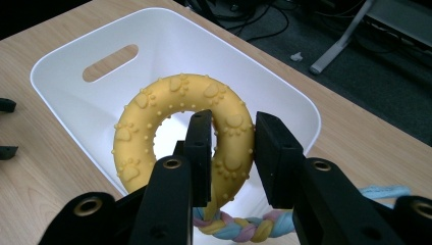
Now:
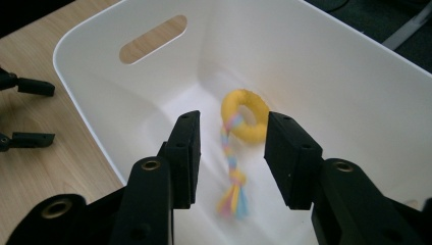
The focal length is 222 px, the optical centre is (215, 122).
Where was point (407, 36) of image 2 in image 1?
[333, 56]
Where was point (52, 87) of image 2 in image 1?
[13, 103]
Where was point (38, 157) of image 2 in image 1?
[1, 168]
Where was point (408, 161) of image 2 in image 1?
hidden
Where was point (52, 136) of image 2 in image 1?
[15, 148]
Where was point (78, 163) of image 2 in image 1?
[43, 170]
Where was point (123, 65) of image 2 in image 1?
[86, 84]
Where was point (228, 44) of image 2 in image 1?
[173, 65]
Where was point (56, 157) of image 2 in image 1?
[20, 167]
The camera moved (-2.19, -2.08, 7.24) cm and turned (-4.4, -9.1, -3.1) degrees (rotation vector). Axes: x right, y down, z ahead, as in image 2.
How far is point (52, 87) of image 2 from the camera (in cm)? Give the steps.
In image 1: (13, 103)
Lens distortion: small
Corrected for the turn = (13, 103) rotated by (4.4, 9.1, 3.1) degrees = (70, 80)
Shift in x = 70 − 52 = 18 px
Pixels from centre = 70 − 215 = -145 px
Depth = (focal length × move right − pixels from centre × move ahead) ÷ shift = (222 × (-2.19) − (-145) × 7.24) ÷ 18 = (-486.18 − (-1049.8)) ÷ 18 = 563.62 ÷ 18 = 31.3 cm
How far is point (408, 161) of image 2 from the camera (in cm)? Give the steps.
In image 1: hidden, so can't triangulate
Depth ≈ 17.0 cm
